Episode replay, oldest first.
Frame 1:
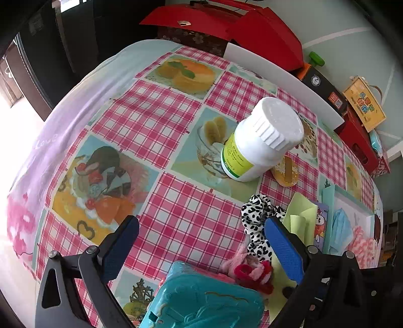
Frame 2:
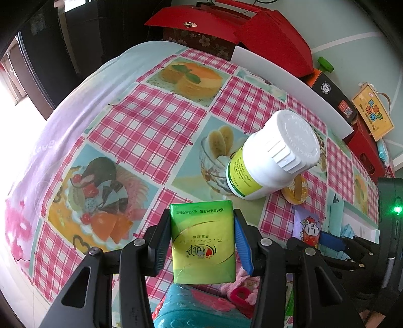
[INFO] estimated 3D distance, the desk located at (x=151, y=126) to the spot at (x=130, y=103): 5.5 centimeters
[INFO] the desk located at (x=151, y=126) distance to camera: 18.3 centimeters
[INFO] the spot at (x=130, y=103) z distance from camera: 18.9 centimeters
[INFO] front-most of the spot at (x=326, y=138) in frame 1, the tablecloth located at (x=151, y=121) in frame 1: the tablecloth located at (x=151, y=121) in frame 1
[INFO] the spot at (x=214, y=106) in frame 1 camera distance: 22.7 centimeters
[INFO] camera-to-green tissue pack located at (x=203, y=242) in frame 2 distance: 10.0 centimeters
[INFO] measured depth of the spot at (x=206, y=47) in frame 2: 39.6 centimeters
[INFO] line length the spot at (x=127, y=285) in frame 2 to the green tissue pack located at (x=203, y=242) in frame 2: 6.2 centimeters
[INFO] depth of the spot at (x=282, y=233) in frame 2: 16.8 centimeters
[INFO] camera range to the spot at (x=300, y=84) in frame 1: 29.2 centimeters
